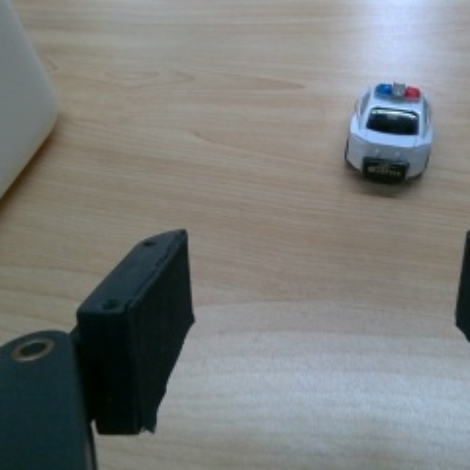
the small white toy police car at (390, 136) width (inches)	1.5
